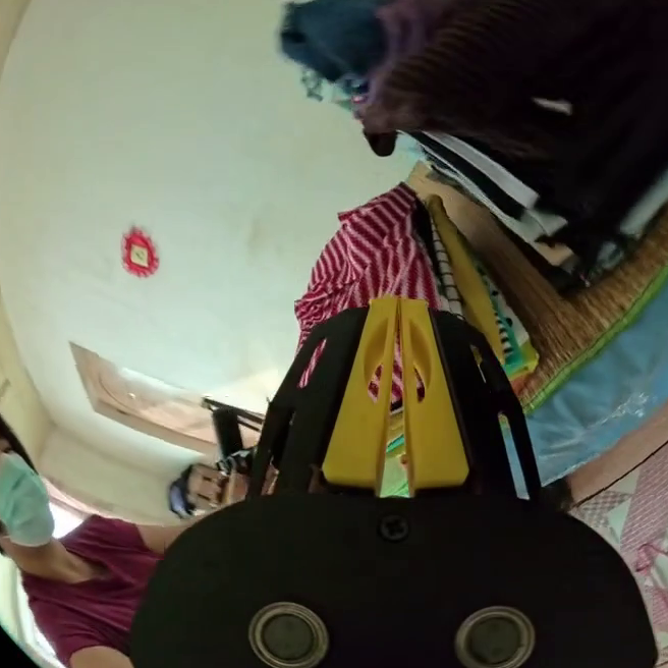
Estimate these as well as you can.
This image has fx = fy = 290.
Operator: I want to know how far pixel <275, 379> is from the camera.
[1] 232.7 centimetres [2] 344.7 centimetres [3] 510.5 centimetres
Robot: [1]
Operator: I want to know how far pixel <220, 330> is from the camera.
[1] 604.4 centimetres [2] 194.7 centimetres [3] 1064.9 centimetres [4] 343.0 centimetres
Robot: [2]
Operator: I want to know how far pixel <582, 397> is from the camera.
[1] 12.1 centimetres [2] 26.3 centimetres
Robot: [2]
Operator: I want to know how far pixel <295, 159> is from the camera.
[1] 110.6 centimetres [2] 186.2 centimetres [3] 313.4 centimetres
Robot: [1]
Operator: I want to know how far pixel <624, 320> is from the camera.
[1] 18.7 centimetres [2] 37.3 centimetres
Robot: [1]
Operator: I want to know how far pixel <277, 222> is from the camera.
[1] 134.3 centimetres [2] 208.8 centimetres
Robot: [1]
